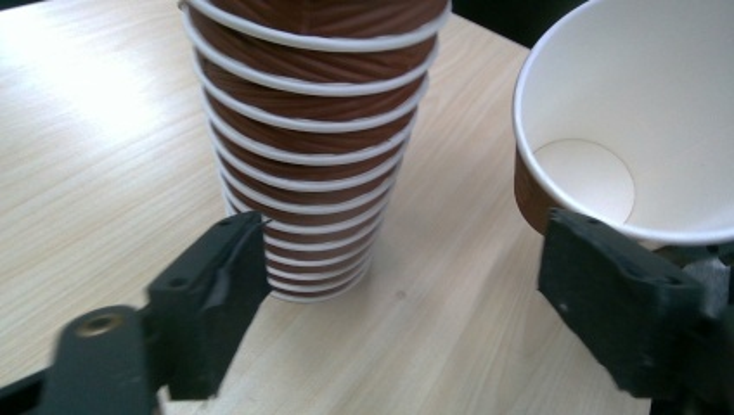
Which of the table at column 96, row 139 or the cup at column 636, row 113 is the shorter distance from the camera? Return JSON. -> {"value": "cup"}
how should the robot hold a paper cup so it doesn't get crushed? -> gently, with a light grip
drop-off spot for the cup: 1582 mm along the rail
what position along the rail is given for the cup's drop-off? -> 1582 mm
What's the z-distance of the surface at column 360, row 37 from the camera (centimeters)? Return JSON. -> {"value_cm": 10.1}
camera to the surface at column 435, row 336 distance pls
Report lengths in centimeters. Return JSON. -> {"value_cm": 22.0}
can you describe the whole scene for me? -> a tall stack of nested paper cups, brown with white rims, stands upside down or upright on a light wood-grain table. to the right is a separate cup tilted so its white inside shows. black gripper fingers reach in from the bottom corners.
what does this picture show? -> a black gripper near a stack of brown and white paper cups and a single tilted cup over a light wooden table.
